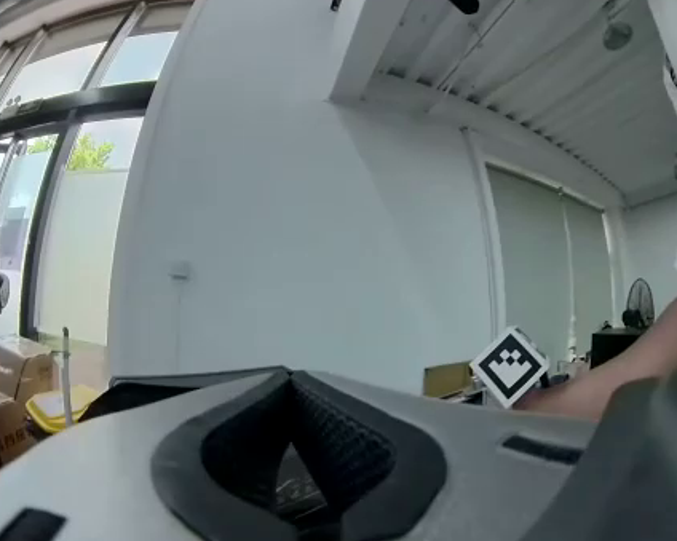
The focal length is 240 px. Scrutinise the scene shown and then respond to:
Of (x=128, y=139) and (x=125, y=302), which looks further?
(x=128, y=139)

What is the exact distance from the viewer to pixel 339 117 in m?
1.411

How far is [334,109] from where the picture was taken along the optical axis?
1409 mm

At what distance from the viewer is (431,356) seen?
143.4 cm

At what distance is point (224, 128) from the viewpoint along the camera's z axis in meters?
1.168

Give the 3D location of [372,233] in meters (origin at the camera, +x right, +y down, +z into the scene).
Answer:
(0.199, -0.208, 1.385)

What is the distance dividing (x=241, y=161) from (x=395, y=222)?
961mm

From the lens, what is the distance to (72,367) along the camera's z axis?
92.0 cm

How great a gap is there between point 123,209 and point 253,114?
957 millimetres

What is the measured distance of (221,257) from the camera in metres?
1.109

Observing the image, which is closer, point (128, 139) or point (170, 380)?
point (170, 380)

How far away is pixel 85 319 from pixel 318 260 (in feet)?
5.321

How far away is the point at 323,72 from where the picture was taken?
1426 millimetres

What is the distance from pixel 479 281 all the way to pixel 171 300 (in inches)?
74.81

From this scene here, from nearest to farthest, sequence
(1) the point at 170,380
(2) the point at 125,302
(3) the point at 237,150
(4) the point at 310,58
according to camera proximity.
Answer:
1. (1) the point at 170,380
2. (2) the point at 125,302
3. (3) the point at 237,150
4. (4) the point at 310,58

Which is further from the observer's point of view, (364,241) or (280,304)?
(364,241)

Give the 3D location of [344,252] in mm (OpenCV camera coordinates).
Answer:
(32, -95, 1317)

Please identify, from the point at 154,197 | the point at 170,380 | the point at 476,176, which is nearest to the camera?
the point at 170,380

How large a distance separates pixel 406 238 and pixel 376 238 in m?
0.205

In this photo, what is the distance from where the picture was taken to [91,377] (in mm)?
973

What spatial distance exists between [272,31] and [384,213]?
67.94 inches

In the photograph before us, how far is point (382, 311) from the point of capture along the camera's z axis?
1354mm

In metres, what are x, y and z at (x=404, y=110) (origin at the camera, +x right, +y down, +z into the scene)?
(0.538, -1.167, 1.597)
